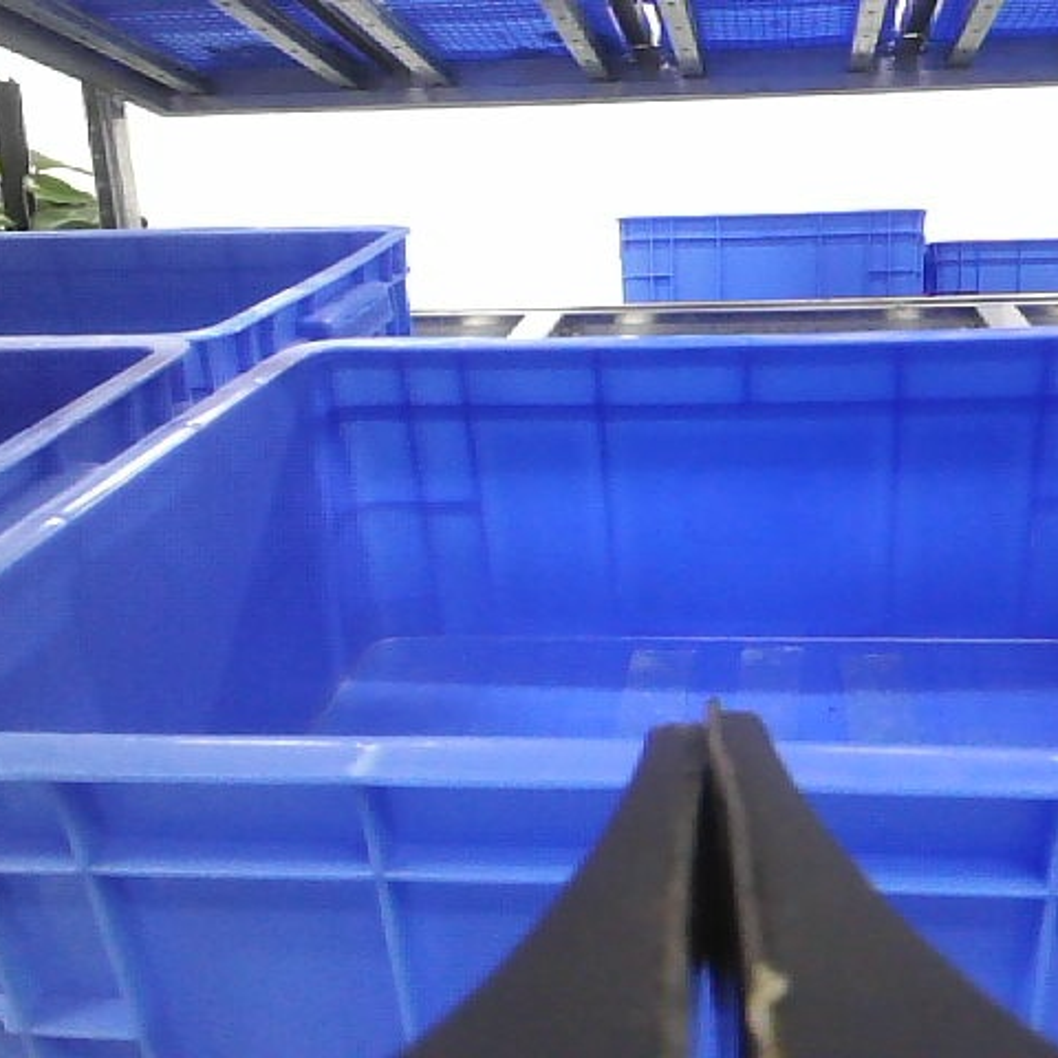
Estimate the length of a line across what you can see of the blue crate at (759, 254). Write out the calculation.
Physical span ≈ 42.2 cm
Edge pixels: (622, 261), (922, 252)
Span in pixels = √((922 − 622)² + (261 − 252)²) = 300 px
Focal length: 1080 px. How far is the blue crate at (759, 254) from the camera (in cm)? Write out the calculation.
Distance from the camera = focal length × physical span ÷ span in pixels = 1080 × 42.2 ÷ 300 = 151.9 cm
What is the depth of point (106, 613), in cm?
35.2
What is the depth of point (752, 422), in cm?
50.9
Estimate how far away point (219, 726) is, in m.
0.421
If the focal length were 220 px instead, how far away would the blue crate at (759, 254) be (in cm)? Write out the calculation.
Distance from the camera = focal length × physical span ÷ span in pixels = 220 × 42.2 ÷ 300 = 30.9 cm
